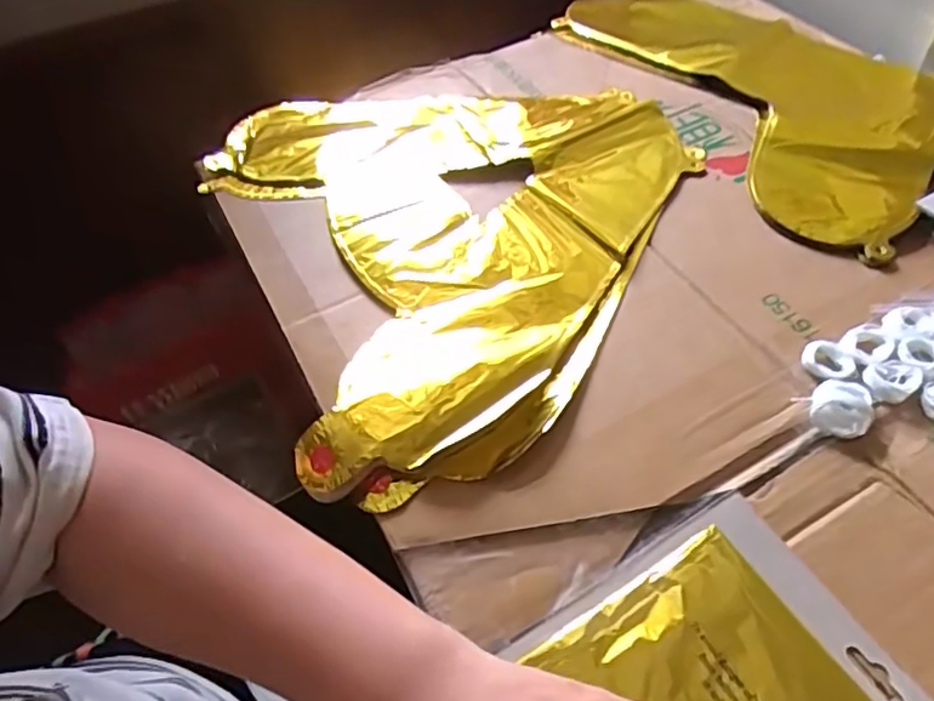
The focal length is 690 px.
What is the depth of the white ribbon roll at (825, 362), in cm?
40.5
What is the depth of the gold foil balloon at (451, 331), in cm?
51.1
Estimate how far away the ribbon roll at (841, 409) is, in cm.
38.1
